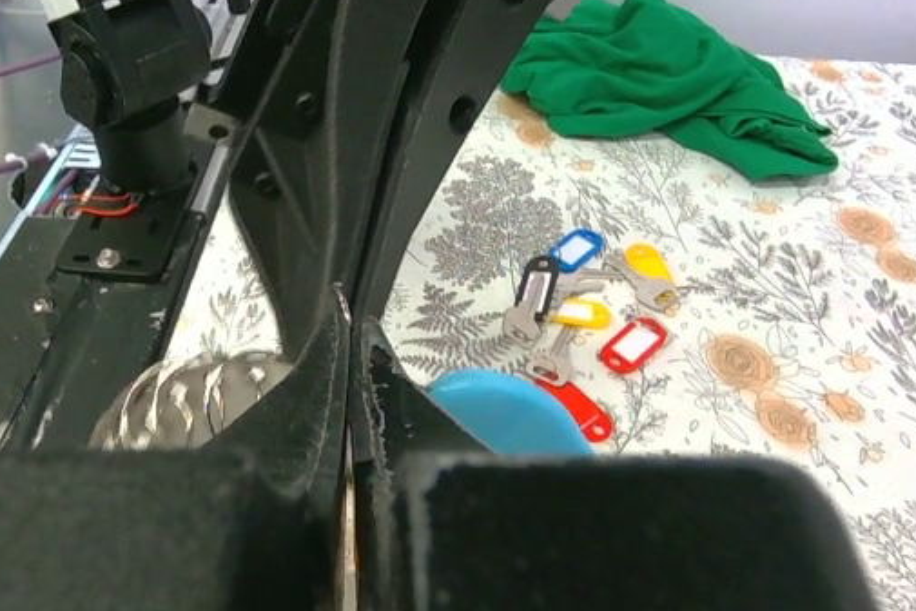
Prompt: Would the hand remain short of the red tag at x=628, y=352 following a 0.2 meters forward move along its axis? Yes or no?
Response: No

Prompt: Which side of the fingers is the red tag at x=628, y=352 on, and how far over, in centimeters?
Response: Right: 16.0 centimeters

